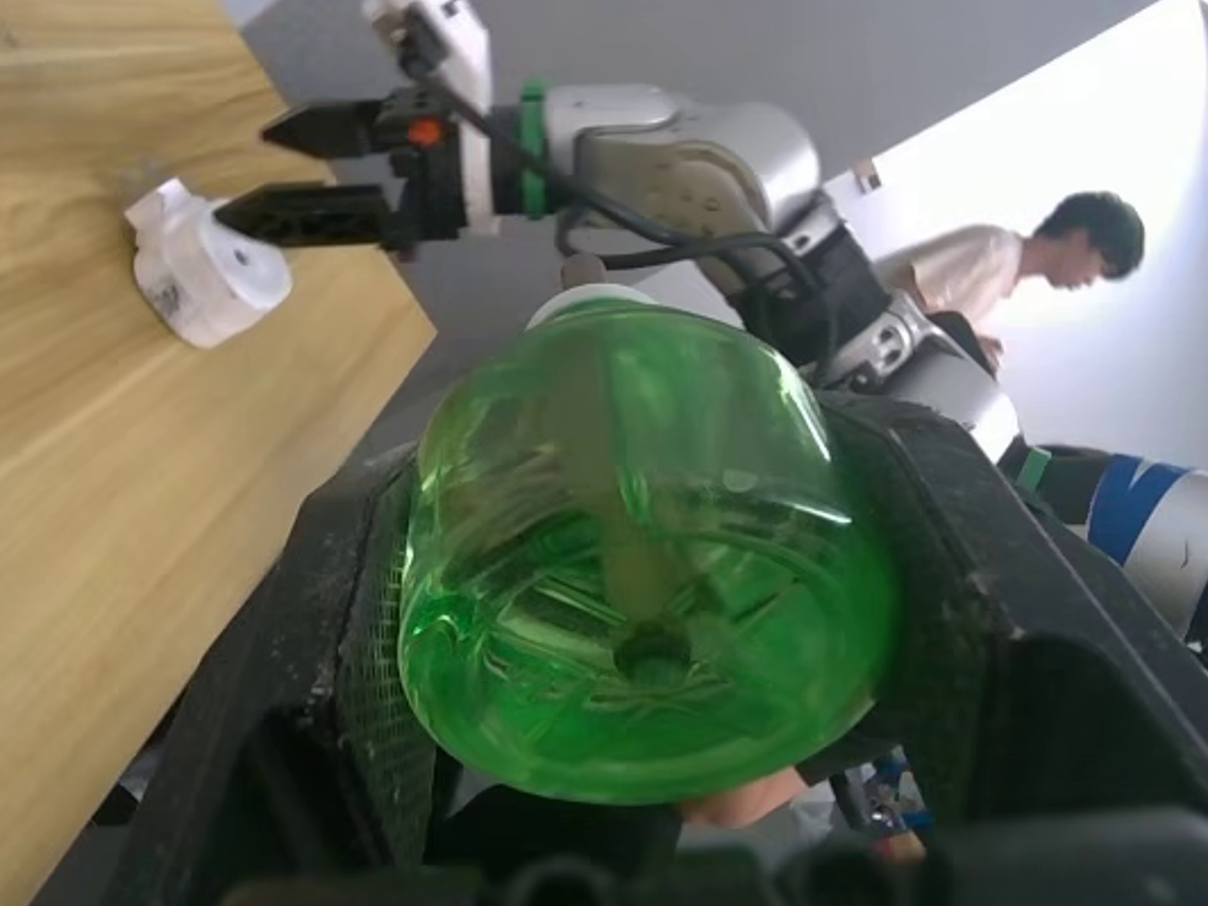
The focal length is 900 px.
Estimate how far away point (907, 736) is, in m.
0.074
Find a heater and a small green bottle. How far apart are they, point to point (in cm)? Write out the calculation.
Heater: pixel (200, 266), depth ≈ 37.0 cm
Small green bottle: pixel (646, 573), depth ≈ 7.4 cm
Gap across the image ≈ 16.6 cm
Depth gap = 37.0 - 7.4 = 29.6 cm
Distance = √(gap across the image² + depth gap²) = √(16.6² + 29.6²) = 33.9 cm
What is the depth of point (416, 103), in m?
0.365
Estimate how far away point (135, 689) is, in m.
0.292
